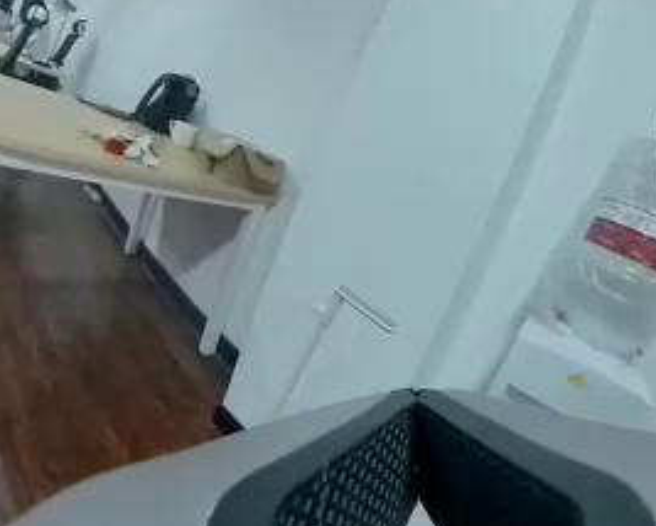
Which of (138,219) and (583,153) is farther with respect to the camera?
(138,219)

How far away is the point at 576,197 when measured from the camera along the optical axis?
825 millimetres

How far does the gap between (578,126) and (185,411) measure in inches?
61.03

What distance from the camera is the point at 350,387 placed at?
0.967 metres

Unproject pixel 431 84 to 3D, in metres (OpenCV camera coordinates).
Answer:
(0.244, -0.441, 0.818)

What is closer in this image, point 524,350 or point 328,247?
point 524,350

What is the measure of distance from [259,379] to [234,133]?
1.073m

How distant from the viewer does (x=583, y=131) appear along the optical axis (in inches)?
31.48

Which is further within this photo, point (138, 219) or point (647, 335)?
point (138, 219)

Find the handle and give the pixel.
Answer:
(359, 306)

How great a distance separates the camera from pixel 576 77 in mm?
798

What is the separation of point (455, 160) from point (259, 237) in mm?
934

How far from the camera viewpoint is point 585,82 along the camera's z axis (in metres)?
0.783

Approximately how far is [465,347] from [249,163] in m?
0.923

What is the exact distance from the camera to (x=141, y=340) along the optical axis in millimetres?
1533

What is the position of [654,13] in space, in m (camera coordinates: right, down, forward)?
(0.907, -0.696, 0.632)

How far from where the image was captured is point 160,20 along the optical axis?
2.291 meters

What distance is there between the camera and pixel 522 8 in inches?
26.28
